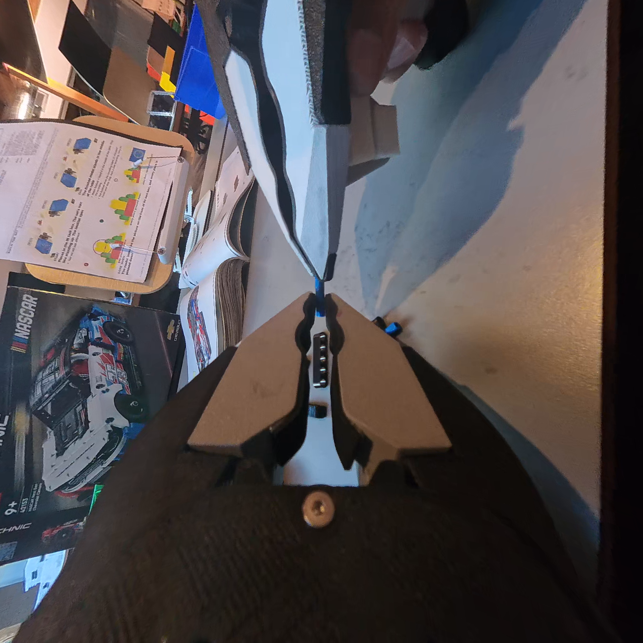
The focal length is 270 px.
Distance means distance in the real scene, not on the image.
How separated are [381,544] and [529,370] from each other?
89 mm

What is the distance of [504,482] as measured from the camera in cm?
5.8

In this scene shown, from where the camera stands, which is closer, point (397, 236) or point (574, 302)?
point (574, 302)

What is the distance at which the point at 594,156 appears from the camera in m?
0.10

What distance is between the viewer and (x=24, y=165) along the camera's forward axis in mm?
506

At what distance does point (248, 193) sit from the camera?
35.9cm

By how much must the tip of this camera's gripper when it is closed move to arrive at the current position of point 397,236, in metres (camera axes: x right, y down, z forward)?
(0.046, -0.036, 0.009)

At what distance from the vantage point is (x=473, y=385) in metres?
0.11

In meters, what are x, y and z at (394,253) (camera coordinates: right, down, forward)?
(0.043, -0.041, 0.161)

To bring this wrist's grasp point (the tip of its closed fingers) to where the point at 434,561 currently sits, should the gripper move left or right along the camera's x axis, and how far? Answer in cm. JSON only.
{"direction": "right", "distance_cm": 1.9}

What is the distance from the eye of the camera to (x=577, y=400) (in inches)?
3.49

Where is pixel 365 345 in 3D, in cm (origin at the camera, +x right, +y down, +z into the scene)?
(1.6, 0.8, 9.6)

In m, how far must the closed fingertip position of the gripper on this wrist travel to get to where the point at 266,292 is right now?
0.15

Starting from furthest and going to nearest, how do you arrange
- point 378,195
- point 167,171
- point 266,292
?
point 167,171, point 266,292, point 378,195

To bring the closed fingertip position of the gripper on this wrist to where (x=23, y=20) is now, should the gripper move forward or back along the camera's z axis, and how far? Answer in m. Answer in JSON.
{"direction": "forward", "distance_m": 3.828}

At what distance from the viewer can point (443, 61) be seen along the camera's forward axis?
0.514 ft

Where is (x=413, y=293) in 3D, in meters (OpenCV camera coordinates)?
(0.050, -0.015, 0.146)

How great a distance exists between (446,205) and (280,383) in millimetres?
124

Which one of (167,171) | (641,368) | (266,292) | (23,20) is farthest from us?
(23,20)

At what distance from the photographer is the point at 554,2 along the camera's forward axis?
116 mm

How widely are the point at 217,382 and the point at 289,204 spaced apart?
0.295ft

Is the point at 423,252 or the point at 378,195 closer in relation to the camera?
the point at 423,252

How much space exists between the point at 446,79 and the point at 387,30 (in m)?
0.08

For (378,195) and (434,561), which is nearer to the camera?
(434,561)

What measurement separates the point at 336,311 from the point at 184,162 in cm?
57.6

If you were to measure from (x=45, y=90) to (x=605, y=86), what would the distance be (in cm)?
796.9

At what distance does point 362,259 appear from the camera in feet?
0.60
